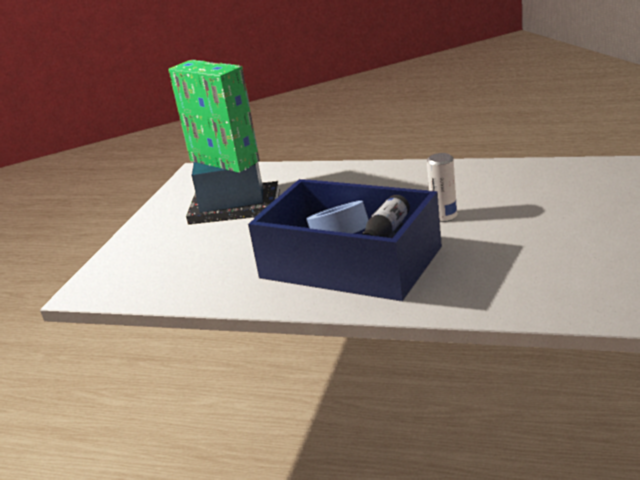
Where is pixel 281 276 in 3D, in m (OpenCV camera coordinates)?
(-0.073, 0.069, 1.534)

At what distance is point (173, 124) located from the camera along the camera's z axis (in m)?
4.756

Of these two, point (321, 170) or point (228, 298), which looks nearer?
point (228, 298)

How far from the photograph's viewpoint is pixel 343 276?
1.461 meters

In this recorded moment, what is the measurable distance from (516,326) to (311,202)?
52.7cm

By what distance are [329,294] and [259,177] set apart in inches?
17.53

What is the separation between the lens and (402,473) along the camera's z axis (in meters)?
2.081

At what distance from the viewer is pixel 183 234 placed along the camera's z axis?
1778 mm

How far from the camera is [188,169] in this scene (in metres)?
2.107

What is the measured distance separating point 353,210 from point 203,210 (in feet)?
1.432

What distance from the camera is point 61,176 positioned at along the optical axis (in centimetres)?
426.8

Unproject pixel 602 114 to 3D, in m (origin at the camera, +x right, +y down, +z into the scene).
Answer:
(1.389, -0.617, 3.986)

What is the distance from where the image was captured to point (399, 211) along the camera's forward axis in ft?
4.898

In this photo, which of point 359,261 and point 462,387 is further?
point 462,387

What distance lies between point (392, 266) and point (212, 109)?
1.849ft

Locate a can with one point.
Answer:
[443, 184]

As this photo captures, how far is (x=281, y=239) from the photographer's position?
1488 mm

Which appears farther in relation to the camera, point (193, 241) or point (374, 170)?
point (374, 170)
